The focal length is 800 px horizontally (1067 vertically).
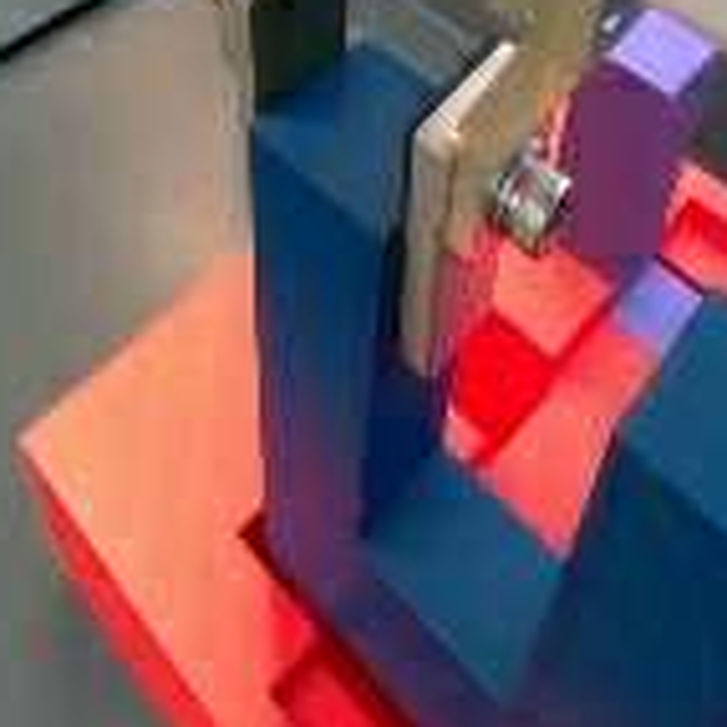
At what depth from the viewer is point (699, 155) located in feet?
1.244

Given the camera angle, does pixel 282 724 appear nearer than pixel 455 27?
Yes

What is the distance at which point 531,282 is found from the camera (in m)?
0.267

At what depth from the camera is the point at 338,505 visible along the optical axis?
0.177 meters

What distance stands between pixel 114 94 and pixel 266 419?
0.872 ft

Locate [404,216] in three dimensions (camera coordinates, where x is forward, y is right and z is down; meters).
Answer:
(0.131, 0.007, -0.018)

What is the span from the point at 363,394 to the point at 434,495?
0.045 m

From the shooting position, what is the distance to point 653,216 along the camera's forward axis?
0.261 metres

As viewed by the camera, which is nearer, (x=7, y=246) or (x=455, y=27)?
(x=7, y=246)

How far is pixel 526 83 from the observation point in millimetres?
107

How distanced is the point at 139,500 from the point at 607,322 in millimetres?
159

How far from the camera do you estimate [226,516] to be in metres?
0.214

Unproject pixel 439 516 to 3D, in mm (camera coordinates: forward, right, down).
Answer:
(186, 18, 27)

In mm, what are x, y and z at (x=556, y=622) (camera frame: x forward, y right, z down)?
(141, 34, 35)

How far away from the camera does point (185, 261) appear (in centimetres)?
34.2

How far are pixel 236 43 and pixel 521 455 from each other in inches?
5.49

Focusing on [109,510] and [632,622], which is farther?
[109,510]

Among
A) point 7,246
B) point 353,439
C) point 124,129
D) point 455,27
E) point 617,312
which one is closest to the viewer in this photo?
point 353,439

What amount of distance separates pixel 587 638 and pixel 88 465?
14.4 centimetres

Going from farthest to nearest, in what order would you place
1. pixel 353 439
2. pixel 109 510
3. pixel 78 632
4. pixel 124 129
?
pixel 124 129, pixel 78 632, pixel 109 510, pixel 353 439

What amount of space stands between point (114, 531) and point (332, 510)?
68 mm

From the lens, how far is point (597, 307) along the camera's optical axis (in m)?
0.262

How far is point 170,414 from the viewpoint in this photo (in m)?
0.231
